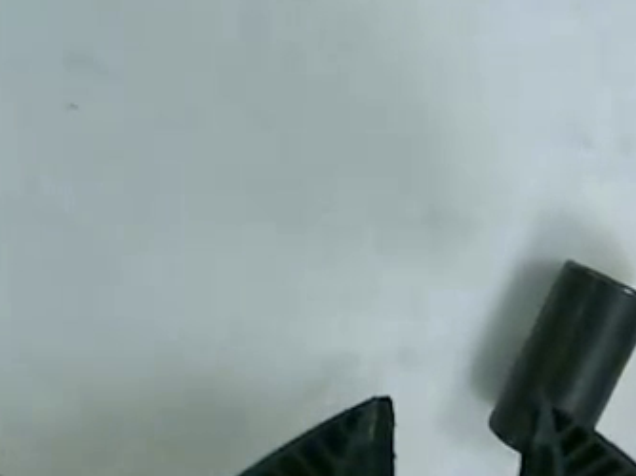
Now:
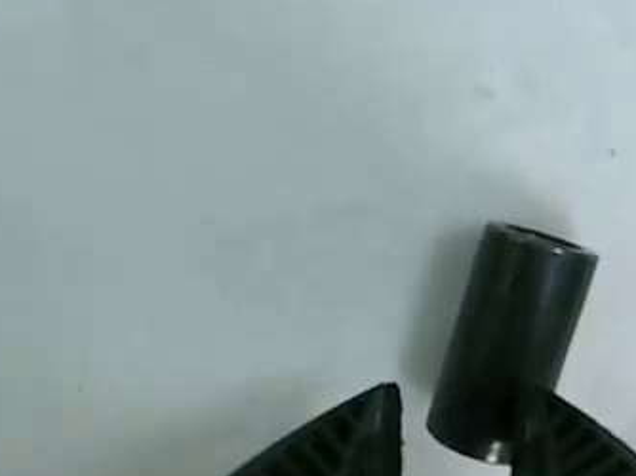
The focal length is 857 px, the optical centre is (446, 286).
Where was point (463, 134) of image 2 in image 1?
[560, 178]
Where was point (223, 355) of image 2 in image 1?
[322, 336]
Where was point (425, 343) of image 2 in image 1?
[498, 351]
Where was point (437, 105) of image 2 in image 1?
[542, 151]
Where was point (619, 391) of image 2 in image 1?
out of view
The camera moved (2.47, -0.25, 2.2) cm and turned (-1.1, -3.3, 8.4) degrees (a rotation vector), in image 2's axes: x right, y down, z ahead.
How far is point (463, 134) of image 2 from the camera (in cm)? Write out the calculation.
Match in image 1: (560, 178)
Lens distortion: small
With the camera's turn undone = (560, 178) rotated by (1.1, 3.3, -8.4) degrees = (592, 141)
Parallax in x = 592 - 463 = 129 px
Pixels from centre = 592 - 446 = 146 px
Depth = (focal length * move right - pixels from centre * move ahead) / parallax = (857 * 2.47 - 146 * 2.2) / 129 = (2116.79 - 321.2) / 129 = 1795.59 / 129 = 13.9 cm
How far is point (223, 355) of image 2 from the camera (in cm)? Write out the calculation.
Match in image 1: (322, 336)
Lens distortion: small
With the camera's turn undone = (322, 336) rotated by (1.1, 3.3, -8.4) degrees = (379, 333)
Parallax in x = 379 - 223 = 156 px
Pixels from centre = 379 - 446 = -67 px
Depth = (focal length * move right - pixels from centre * move ahead) / parallax = (857 * 2.47 - (-67) * 2.2) / 156 = (2116.79 - (-147.4)) / 156 = 2264.19 / 156 = 14.5 cm
